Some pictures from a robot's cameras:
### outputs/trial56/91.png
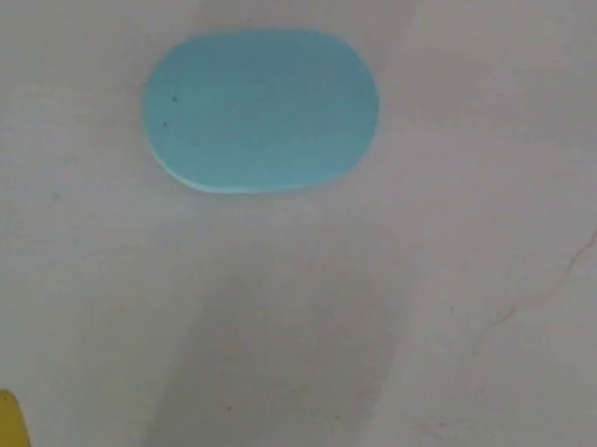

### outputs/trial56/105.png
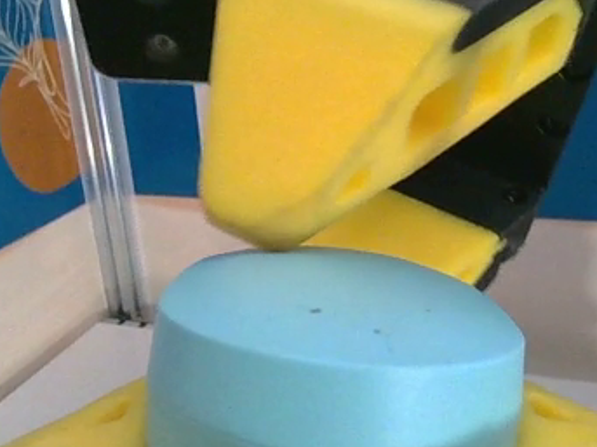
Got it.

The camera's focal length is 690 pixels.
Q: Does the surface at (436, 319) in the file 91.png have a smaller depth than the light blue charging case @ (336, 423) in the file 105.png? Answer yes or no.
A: no
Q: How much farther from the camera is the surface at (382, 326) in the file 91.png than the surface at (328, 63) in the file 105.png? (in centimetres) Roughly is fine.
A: 11 cm
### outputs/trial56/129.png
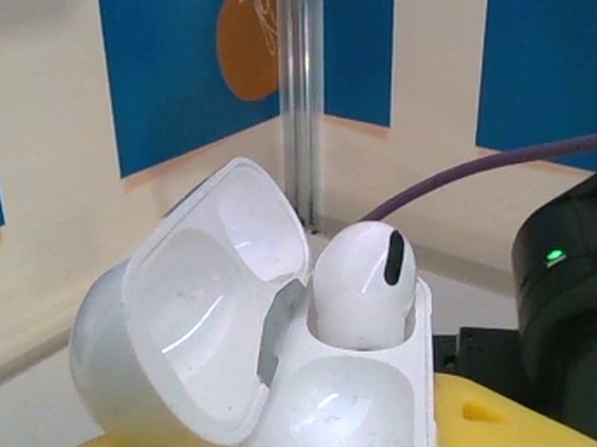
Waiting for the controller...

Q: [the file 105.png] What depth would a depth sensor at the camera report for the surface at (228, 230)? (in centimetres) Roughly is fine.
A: approximately 9 cm
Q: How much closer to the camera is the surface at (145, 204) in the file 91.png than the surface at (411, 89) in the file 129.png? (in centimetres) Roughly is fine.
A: 59 cm
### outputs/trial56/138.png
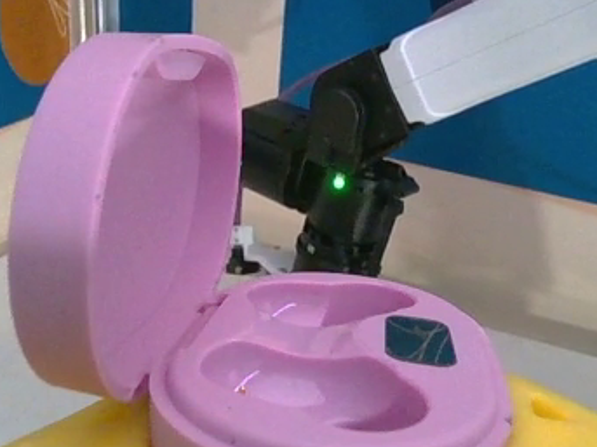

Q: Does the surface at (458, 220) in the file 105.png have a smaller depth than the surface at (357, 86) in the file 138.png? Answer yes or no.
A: yes
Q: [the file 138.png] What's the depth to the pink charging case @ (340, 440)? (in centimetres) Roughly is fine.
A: approximately 6 cm
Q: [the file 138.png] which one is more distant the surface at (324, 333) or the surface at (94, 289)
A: the surface at (324, 333)
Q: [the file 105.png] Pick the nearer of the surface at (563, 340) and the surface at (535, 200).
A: the surface at (535, 200)
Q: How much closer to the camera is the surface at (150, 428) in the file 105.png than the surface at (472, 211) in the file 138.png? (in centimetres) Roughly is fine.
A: 64 cm
